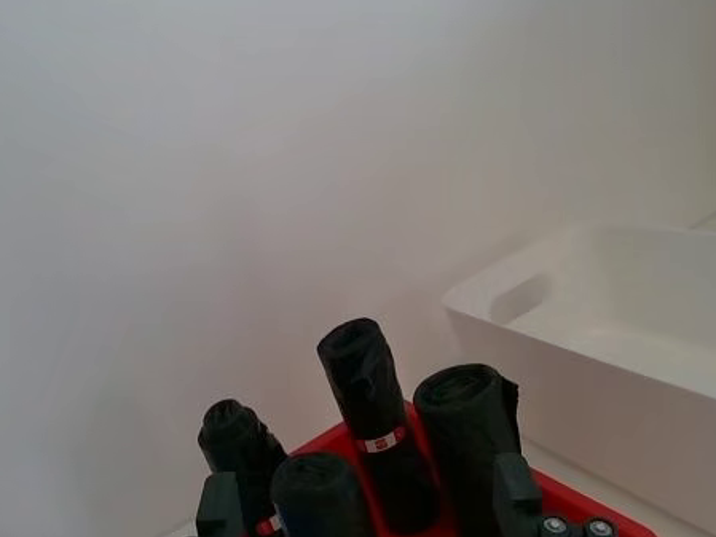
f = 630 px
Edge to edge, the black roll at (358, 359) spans 1.5 inches.
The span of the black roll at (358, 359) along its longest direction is 6.2 inches.
